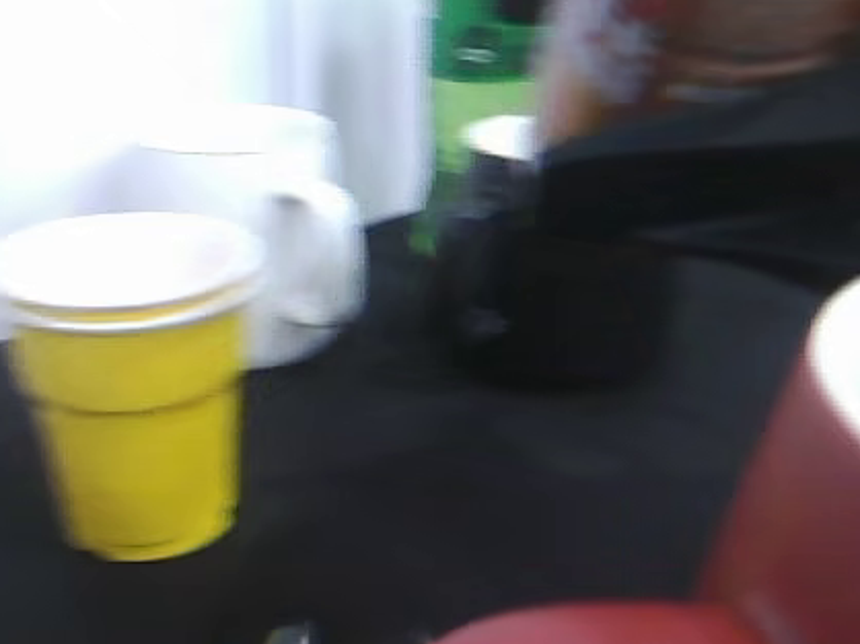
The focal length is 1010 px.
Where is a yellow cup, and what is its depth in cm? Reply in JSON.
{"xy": [124, 301], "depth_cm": 24.8}
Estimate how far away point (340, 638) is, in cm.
25.6
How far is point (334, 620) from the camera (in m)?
0.26
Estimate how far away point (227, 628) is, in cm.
26.1
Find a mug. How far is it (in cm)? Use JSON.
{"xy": [247, 165], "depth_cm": 37.2}
